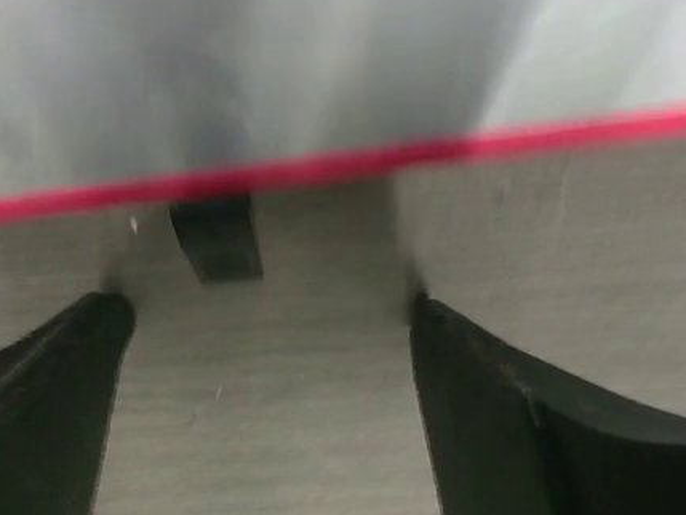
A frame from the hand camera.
In camera coordinates, the spot at pixel column 79, row 103 has a depth of 12.6 cm.
distance from the spot at pixel column 429, row 259 to the spot at pixel column 151, row 109 is roughly 7.1 cm
The range from the camera to the spot at pixel column 298, row 234 is 14.3 cm.
The spot at pixel column 205, row 56 and the spot at pixel column 422, row 483 are 12.6 cm apart.
